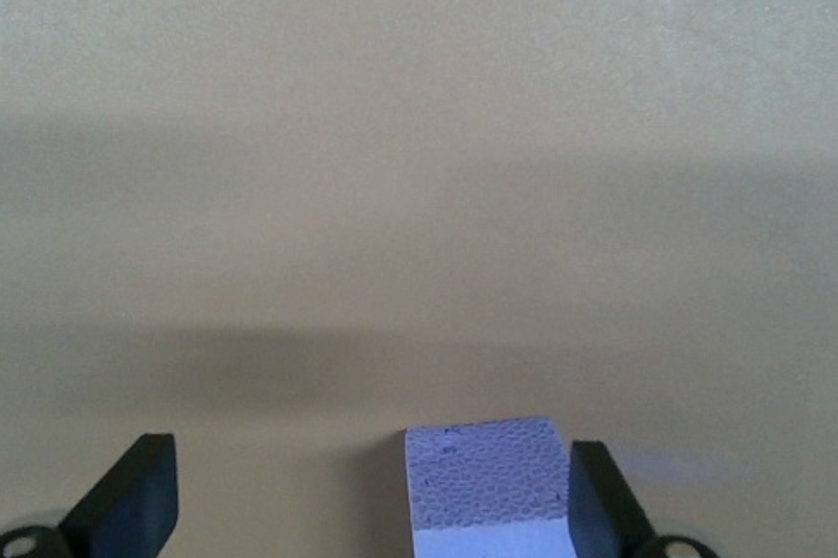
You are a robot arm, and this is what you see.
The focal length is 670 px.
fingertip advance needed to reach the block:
4.2 cm.
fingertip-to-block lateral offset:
Right by 3.3 cm.
